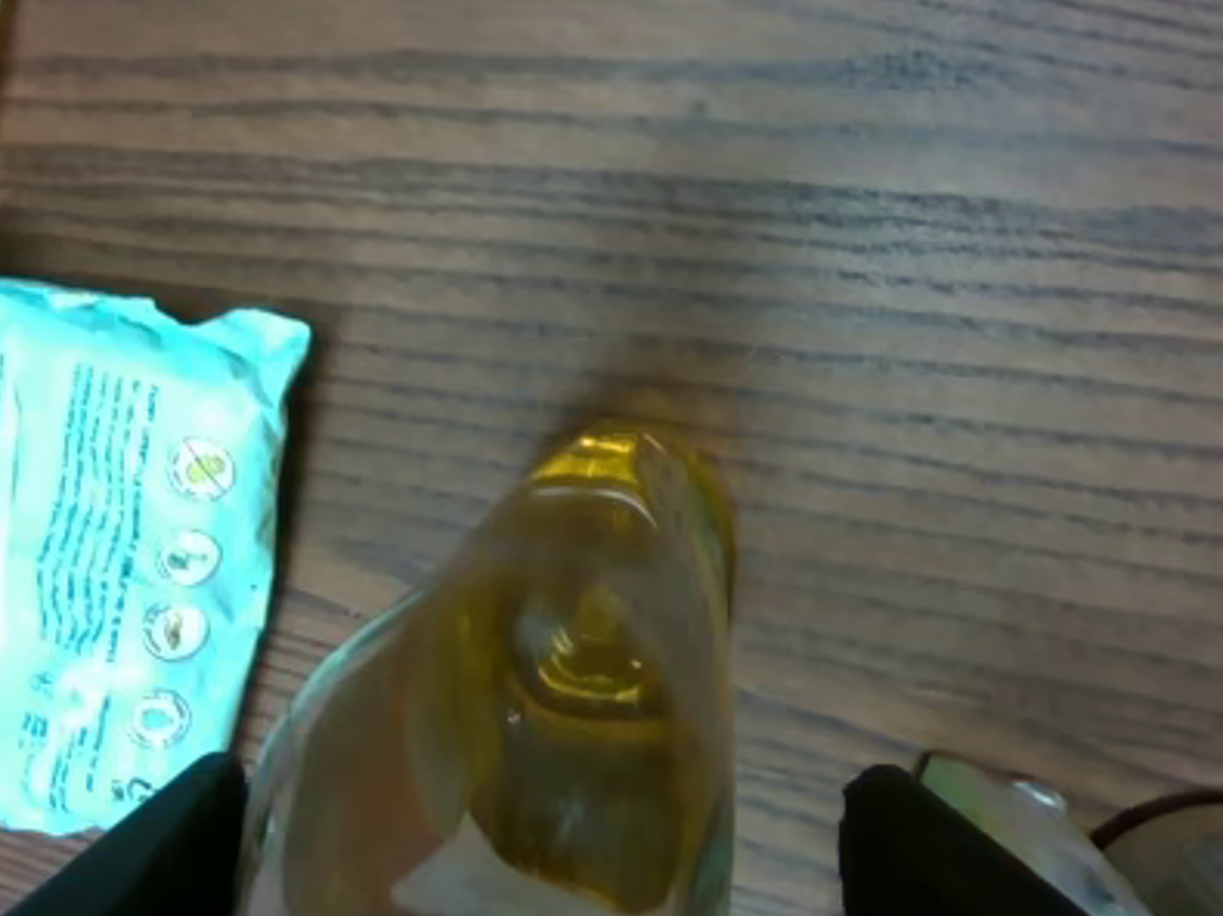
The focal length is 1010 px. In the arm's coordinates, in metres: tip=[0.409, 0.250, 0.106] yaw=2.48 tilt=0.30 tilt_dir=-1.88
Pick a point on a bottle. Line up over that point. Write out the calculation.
Bottle: at (487, 830)
Going straight down, the gripper lands at: (640, 538)
Error right in the picture ≈ -0.003 m
Error up in the picture ≈ 0.013 m (measured parallel to the ground, though from here the point appears below the landing spot)
Picture right, in the arm's axes = (cos(yaw), sin(yaw)) = (cos(2.48), sin(2.48)) = (-0.789, 0.614)
Picture up, in the arm's axes = (-sin(yaw), cos(yaw)) = (-0.614, -0.789)
Move = error right · picture right + error up · picture up = -0.003 · (-0.789, 0.614) + 0.013 · (-0.614, -0.789) = (-0.006, -0.012) m
Target = tip + move = (0.409, 0.250) + (-0.006, -0.012) = (0.403, 0.238) m
Length of the move = √((-0.006)² + (-0.012)²) = 0.013 m
Lined up to begin with (within 0.02 m)? 0.013 < 0.02, so yes
